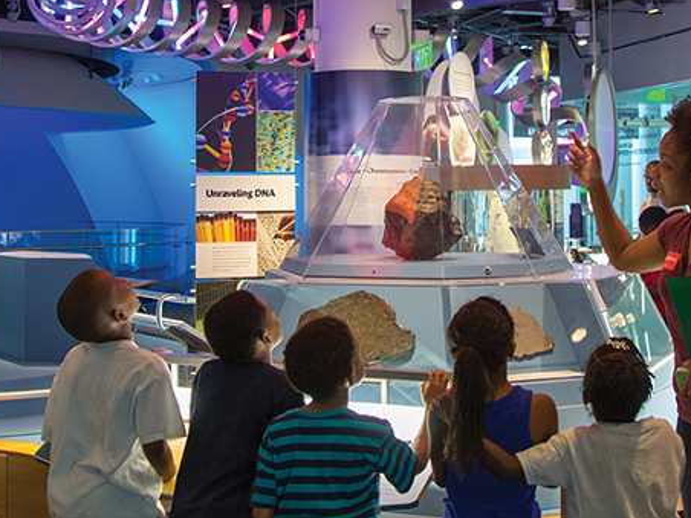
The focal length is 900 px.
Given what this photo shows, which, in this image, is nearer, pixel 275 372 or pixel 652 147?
pixel 275 372

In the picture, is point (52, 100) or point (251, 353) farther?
point (52, 100)

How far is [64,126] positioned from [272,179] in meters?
13.2

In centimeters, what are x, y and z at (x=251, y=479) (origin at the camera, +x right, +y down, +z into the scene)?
(-23, 55, 231)

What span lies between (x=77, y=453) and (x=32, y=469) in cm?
85

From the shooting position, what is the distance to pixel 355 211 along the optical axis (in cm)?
342

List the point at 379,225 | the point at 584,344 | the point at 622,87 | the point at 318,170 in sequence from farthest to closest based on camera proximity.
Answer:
the point at 622,87
the point at 318,170
the point at 379,225
the point at 584,344

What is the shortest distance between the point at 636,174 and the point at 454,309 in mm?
14289

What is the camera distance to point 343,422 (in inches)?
83.2

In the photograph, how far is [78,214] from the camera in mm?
20774

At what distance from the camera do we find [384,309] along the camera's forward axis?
294 cm

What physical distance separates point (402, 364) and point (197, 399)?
724 mm

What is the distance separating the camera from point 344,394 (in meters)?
2.16

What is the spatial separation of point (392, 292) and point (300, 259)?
0.58m

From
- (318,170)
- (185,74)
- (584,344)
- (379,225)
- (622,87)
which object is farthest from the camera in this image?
(185,74)

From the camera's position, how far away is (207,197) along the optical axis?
7527 mm

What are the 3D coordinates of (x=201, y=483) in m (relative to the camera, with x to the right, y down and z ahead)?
(-0.36, 0.56, 2.33)

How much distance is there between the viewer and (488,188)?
3.38 meters

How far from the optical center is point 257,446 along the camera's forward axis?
2304mm

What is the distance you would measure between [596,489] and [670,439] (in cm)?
21

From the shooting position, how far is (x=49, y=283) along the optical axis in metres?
4.63

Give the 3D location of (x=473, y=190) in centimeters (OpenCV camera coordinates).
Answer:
(48, -26, 339)

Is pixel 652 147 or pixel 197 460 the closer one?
pixel 197 460
